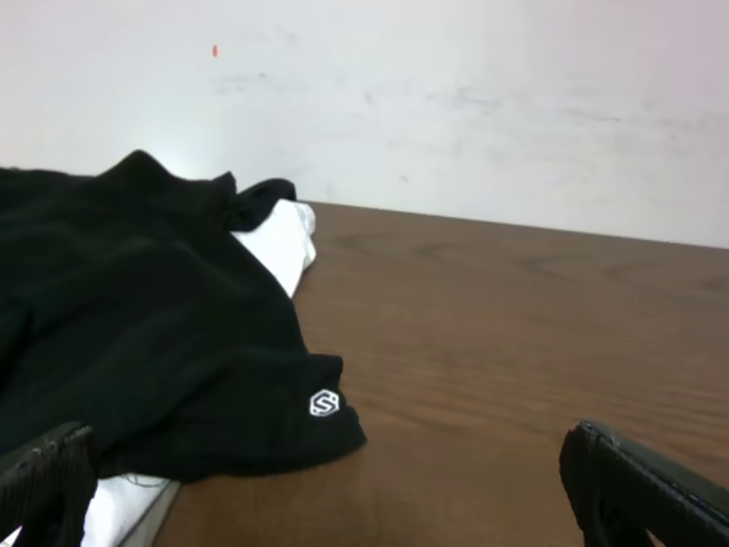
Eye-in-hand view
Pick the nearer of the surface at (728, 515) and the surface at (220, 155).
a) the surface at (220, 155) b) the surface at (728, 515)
b
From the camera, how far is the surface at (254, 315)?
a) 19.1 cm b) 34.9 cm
b
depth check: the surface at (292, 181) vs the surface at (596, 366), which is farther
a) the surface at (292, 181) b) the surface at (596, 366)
a
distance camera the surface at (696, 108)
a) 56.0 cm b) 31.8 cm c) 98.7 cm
a
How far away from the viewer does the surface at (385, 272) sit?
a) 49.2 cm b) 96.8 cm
a
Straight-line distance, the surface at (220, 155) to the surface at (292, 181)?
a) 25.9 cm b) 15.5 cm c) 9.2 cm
c
